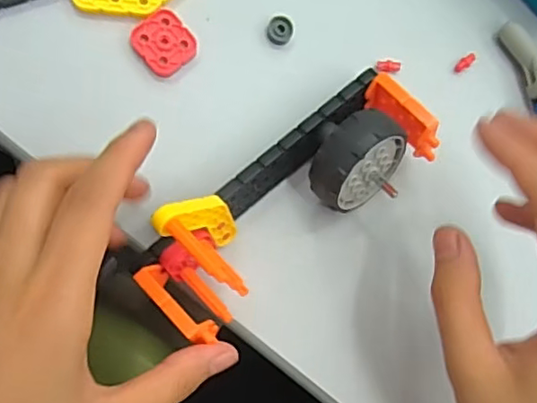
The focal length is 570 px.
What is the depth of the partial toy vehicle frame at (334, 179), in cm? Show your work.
Edges: (152, 302), (410, 94)
Real size ≈ 15.4 cm
Apparent size = √((410 − 152)² + (302 − 94)²) = 331 px
Distance = focal length × real size ÷ apparent size = 570 × 15.4 ÷ 331 = 26.5 cm
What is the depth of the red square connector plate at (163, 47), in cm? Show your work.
Edges: (142, 19), (183, 67)
Real size ≈ 3.0 cm
Apparent size = √((183 − 142)² + (67 − 19)²) = 63 px
Distance = focal length × real size ÷ apparent size = 570 × 3.0 ÷ 63 = 27.1 cm
